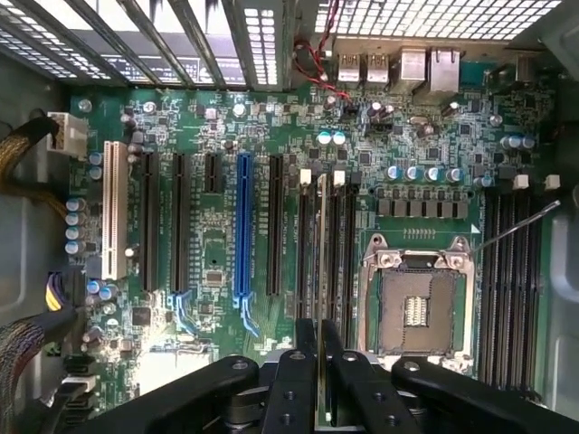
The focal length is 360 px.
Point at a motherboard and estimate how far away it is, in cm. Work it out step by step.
Position in the image: (232, 216)
Endpoints: (67, 251), (487, 222)
Size in pixels = √((487 − 67)² + (251 − 222)²) = 421 px
Real size ≈ 27.4 cm
Distance from the camera = focal length × real size / size in pixels = 360 × 27.4 / 421 = 23.4 cm
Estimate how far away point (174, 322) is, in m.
0.236
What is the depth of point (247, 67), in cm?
19.4
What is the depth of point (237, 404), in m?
0.094
